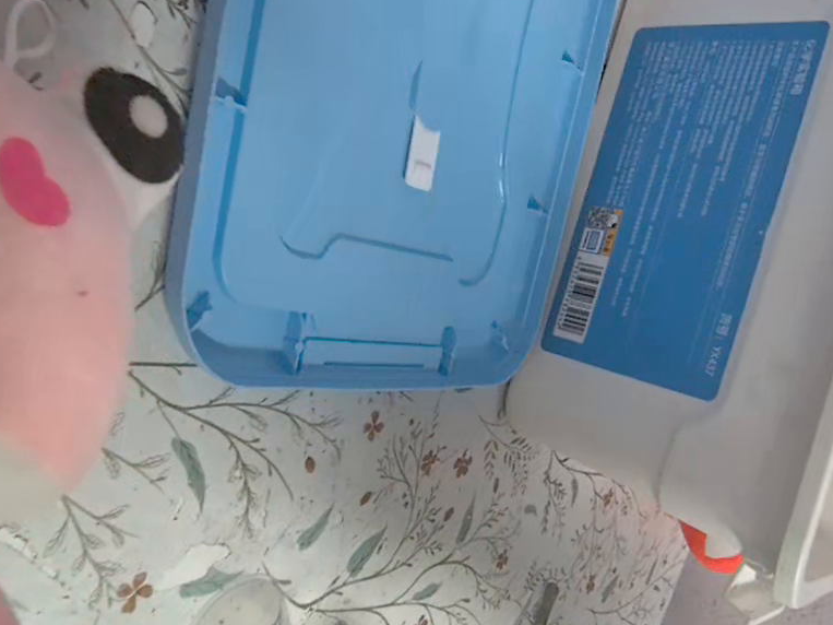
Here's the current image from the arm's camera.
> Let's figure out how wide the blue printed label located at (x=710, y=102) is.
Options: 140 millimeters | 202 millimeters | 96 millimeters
96 millimeters
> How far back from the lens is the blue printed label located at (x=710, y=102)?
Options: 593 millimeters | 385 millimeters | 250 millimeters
385 millimeters
